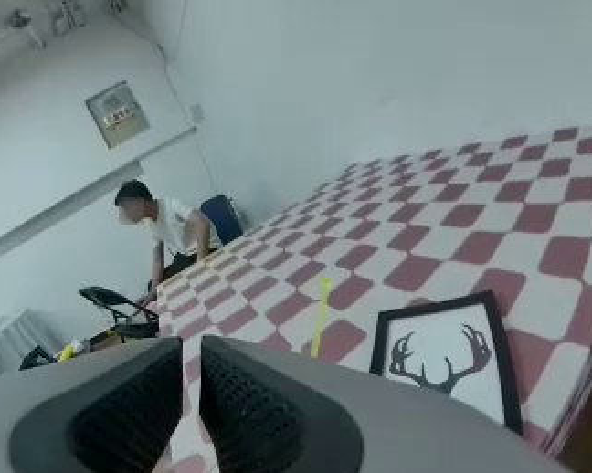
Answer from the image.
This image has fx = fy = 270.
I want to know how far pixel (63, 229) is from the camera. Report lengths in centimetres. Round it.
About 202 centimetres.
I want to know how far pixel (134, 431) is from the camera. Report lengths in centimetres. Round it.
About 7 centimetres.
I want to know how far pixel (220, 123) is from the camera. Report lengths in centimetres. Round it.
About 215 centimetres.
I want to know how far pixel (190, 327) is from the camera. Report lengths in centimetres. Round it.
About 60 centimetres.
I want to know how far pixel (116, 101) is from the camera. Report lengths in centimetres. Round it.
About 204 centimetres.
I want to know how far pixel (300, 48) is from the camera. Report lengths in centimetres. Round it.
About 105 centimetres.
